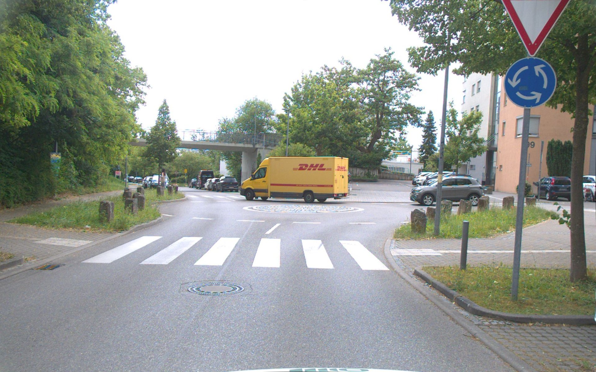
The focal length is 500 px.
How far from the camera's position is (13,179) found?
55.6 ft

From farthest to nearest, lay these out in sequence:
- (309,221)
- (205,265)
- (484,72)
(309,221) > (205,265) > (484,72)

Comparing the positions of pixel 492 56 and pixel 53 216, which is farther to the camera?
pixel 53 216

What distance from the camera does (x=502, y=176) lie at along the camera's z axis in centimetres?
4788

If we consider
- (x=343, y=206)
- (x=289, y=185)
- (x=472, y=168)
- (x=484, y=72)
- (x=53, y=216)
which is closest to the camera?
(x=484, y=72)

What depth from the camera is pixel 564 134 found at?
4204 cm

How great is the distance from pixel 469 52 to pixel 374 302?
411cm

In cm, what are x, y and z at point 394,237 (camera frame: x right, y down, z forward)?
(241, 138, 1324)

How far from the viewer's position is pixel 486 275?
7.57 m

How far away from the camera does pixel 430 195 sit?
28193mm

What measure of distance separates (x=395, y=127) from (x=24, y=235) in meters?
53.9

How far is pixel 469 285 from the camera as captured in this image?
6953mm

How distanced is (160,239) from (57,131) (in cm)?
860

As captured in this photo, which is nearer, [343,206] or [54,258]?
[54,258]

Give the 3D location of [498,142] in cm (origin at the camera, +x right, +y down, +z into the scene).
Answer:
(1938, -387, 4964)

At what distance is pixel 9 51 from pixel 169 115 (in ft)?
109

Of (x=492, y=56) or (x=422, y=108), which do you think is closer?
(x=492, y=56)

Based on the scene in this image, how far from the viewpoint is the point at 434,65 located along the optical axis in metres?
8.69

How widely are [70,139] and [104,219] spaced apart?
7.00 meters

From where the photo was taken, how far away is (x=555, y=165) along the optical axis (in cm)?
3692

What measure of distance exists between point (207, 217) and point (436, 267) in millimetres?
11497

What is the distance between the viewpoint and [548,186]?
33578 millimetres

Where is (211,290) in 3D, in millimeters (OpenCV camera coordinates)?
(-1270, 1418, 6955)
